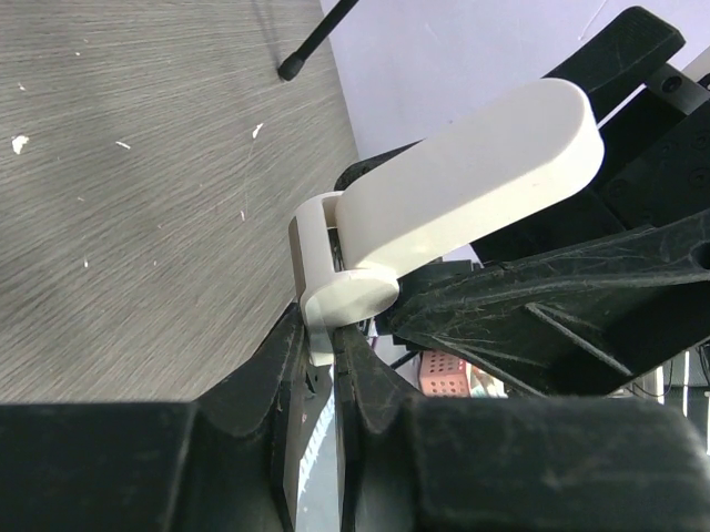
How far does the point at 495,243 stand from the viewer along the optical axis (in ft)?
0.646

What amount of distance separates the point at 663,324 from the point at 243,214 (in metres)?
0.304

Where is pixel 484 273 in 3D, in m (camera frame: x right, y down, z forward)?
(0.034, 0.002, 0.129)

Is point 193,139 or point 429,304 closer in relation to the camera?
point 429,304

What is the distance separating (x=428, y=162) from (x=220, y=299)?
25.6 cm

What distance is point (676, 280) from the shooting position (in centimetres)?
12.3

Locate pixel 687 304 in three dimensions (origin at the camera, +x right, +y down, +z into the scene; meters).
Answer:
(0.094, 0.011, 0.141)

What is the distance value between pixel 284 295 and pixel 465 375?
0.480 meters

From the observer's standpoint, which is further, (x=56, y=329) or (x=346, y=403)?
(x=56, y=329)

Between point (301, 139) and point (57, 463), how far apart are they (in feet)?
1.653

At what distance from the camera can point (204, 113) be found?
347mm

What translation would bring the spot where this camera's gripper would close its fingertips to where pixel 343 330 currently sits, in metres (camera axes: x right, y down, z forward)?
(0.009, -0.001, -0.020)

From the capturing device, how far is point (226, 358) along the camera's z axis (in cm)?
33.8

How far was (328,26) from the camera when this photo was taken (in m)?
0.453

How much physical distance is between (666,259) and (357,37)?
2.041 feet

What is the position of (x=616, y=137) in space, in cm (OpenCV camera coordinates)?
(9.5, -4.7, 18.1)

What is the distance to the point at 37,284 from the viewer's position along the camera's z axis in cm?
20.7

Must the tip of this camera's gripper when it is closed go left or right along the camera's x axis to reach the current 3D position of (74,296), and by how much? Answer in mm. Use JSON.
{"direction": "left", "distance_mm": 125}

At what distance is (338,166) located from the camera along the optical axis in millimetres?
619

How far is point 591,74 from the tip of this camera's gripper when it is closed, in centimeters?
12.5

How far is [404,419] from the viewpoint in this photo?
0.037 metres

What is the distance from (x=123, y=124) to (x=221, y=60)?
0.459ft

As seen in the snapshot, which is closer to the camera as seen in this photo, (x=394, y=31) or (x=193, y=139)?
(x=193, y=139)

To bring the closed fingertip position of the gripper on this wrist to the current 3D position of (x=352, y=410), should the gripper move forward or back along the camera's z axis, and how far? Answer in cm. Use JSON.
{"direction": "back", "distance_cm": 7.1}

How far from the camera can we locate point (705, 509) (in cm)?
3.2

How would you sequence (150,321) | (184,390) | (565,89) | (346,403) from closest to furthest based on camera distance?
1. (346,403)
2. (565,89)
3. (150,321)
4. (184,390)

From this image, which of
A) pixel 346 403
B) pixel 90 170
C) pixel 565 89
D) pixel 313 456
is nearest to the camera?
pixel 346 403
